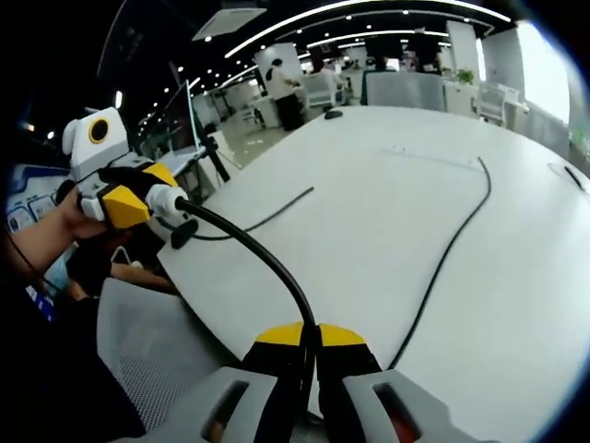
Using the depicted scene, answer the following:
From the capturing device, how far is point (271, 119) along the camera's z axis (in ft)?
12.114

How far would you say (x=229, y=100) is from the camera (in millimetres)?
4266

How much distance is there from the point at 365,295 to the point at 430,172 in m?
0.336

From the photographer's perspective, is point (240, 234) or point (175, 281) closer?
point (240, 234)

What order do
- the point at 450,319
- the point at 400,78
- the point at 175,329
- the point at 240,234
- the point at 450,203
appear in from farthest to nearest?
the point at 400,78 > the point at 450,203 > the point at 175,329 > the point at 450,319 > the point at 240,234

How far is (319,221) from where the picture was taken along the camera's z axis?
0.362 metres

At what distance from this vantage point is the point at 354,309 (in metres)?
0.230

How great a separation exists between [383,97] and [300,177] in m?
0.846

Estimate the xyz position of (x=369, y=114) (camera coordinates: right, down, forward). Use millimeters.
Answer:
(310, -547, 777)

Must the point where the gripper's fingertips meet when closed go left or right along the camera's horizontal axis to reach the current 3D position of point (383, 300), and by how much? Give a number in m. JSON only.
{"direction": "right", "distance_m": 0.099}

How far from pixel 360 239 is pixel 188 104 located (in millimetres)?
595

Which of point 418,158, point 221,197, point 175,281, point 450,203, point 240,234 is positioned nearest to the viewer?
point 240,234

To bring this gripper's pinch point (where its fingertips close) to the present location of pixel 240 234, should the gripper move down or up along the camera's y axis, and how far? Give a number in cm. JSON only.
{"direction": "up", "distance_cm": 5.9}

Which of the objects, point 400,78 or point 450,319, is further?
point 400,78

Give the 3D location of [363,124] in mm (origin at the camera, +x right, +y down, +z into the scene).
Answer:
(244, -432, 688)

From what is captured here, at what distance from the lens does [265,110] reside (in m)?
3.589

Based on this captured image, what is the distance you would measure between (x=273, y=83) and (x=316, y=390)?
3872mm

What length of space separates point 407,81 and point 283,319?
3.941 ft

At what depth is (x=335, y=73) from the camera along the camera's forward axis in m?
2.399

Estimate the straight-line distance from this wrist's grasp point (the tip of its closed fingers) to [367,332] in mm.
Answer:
123

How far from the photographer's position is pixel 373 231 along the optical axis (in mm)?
310

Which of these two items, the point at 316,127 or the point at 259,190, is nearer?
the point at 259,190

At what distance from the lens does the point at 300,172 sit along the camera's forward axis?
20.33 inches

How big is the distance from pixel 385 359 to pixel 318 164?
48.0 centimetres

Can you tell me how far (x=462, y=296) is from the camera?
18.6cm

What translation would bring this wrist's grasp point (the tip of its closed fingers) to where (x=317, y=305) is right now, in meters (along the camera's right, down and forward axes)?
(0.014, 0.039, 0.124)

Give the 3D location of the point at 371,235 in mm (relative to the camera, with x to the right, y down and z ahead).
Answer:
(110, 9, 304)
